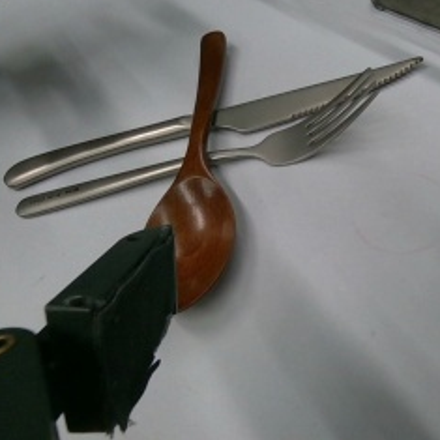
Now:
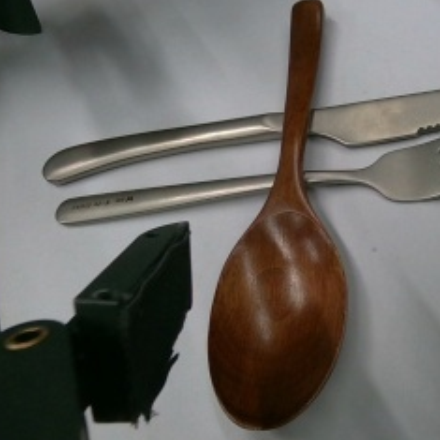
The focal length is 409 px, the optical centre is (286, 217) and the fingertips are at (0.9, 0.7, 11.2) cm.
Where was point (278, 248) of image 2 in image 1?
[188, 205]
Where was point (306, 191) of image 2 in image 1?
[209, 165]
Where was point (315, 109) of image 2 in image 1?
[218, 109]
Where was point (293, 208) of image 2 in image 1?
[198, 175]
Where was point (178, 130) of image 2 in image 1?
[114, 136]
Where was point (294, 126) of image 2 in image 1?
[200, 119]
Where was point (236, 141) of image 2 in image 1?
[159, 139]
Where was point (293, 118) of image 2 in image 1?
[199, 115]
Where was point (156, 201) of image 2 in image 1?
[97, 189]
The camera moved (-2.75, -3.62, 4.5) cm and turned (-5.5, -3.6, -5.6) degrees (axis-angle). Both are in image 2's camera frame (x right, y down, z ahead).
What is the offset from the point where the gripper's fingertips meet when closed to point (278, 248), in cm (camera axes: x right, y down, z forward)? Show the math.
In image 1: (188, 205)
Lens distortion: small
Without the rotation = (188, 205) rotated by (5.5, 3.6, 5.6) degrees = (218, 158)
Parallax in y = 158 - 248 = -90 px
Pixels from centre = 158 - 217 = -59 px
Depth = (focal length × move down - pixels from centre × move ahead) / parallax = (409 × (-3.62) - (-59) × 4.5) / (-90) = (-1480.58 - (-265.5)) / (-90) = -1215.08 / (-90) = 13.5 cm
Right of the camera = (x - centre x) × depth / focal length = (278 - 286) × 13.5 / 409 = -0.3 cm
Down from the camera = (y - centre y) × depth / focal length = (248 - 217) × 13.5 / 409 = 1.0 cm
From the fingertips = (right, down, depth) - fingertips = (-0.3, 1.0, 13.5) - (0.9, 0.7, 11.2) = (-1.2, 0.3, 2.3) cm
Between the fingers? no
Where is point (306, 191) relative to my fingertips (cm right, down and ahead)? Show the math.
In image 1: (209, 165)
Lens distortion: small
Without the rotation = (209, 165) rotated by (5.5, 3.6, 5.6) degrees = (242, 119)
Parallax in y = 119 - 191 = -72 px
Pixels from centre = 119 - 217 = -98 px
Depth = (focal length × move down - pixels from centre × move ahead) / parallax = (409 × (-3.62) - (-98) × 4.5) / (-72) = (-1480.58 - (-441)) / (-72) = -1039.58 / (-72) = 14.4 cm
Right of the camera = (x - centre x) × depth / focal length = (306 - 286) × 14.4 / 409 = 0.7 cm
Down from the camera = (y - centre y) × depth / focal length = (191 - 217) × 14.4 / 409 = -0.9 cm
From the fingertips = (right, down, depth) - fingertips = (0.7, -0.9, 14.4) - (0.9, 0.7, 11.2) = (-0.2, -1.6, 3.2) cm
Between the fingers? no
